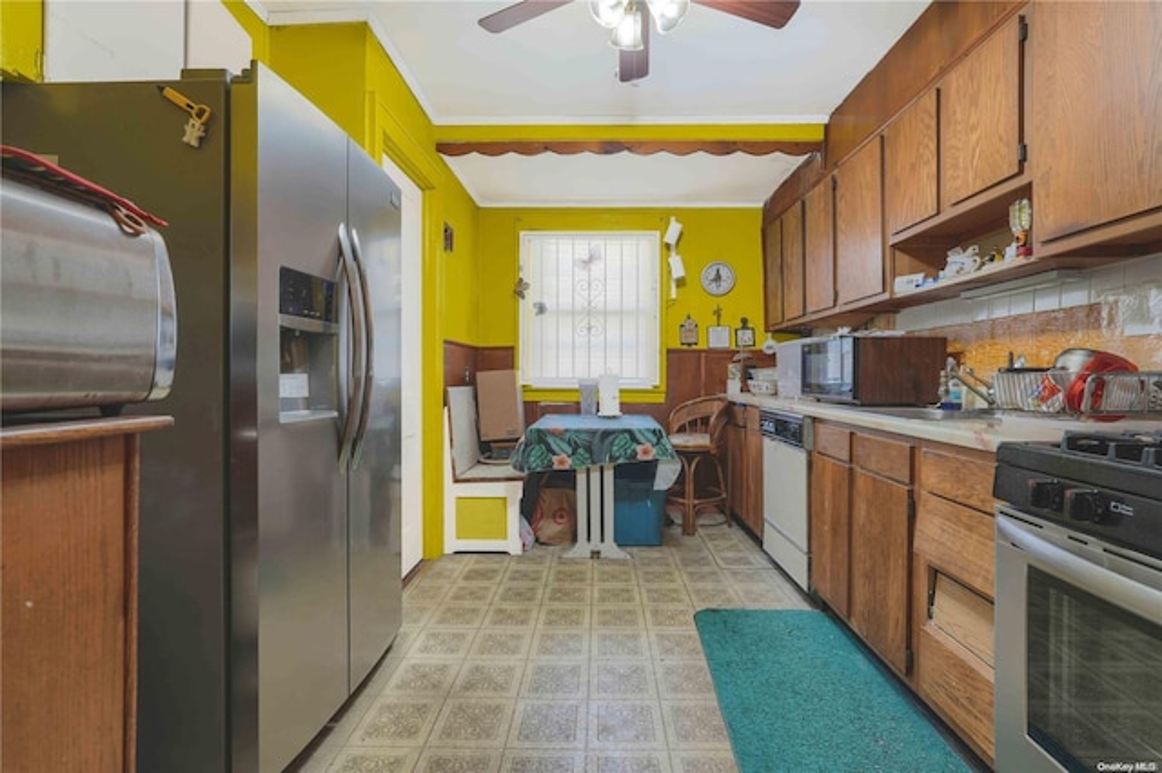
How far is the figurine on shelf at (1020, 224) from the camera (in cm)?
185.4
